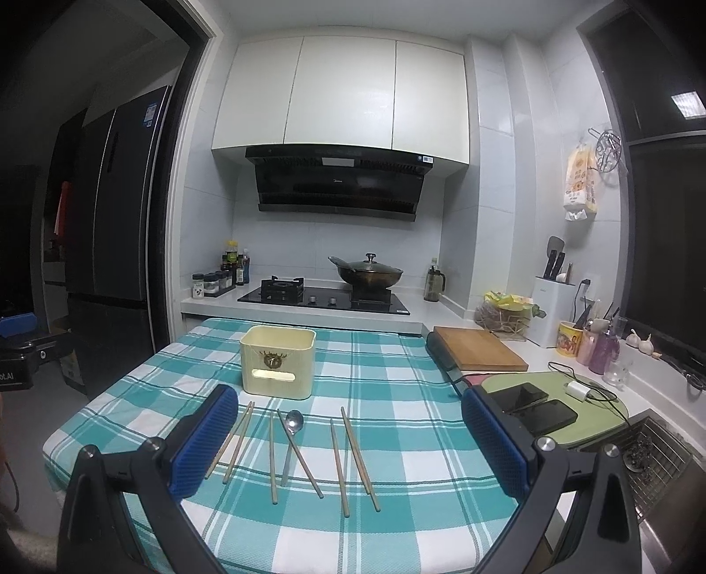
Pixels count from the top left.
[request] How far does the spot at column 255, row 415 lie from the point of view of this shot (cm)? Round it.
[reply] 49
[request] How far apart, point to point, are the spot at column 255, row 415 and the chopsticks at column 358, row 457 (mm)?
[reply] 225
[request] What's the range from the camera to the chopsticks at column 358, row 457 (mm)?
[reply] 410
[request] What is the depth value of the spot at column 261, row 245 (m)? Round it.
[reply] 1.54
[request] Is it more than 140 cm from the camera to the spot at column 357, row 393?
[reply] No
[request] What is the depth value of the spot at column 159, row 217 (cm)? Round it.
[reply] 86
